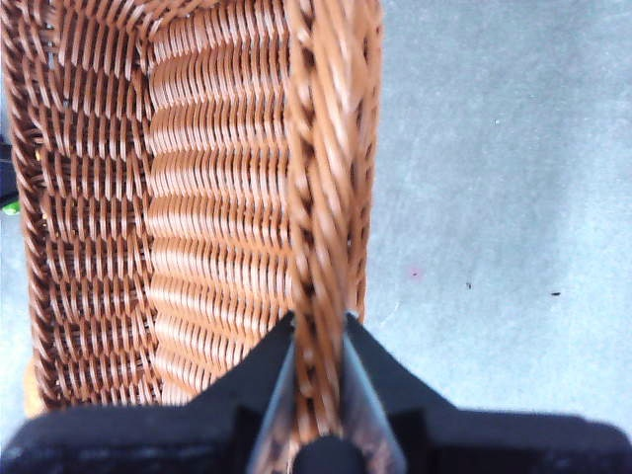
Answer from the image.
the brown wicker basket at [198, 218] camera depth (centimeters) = 21.3
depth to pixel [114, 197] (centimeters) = 23.9
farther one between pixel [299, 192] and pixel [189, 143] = pixel [189, 143]
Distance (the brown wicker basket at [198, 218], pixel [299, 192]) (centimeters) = 11.4
